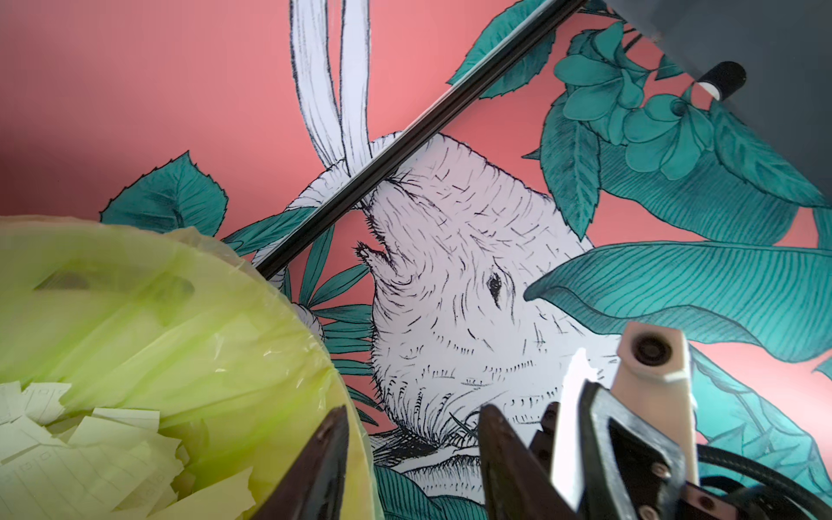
To land the fingertips on the torn receipt scrap, translate the gripper 0.24 m left, 0.15 m down and 0.07 m forward.
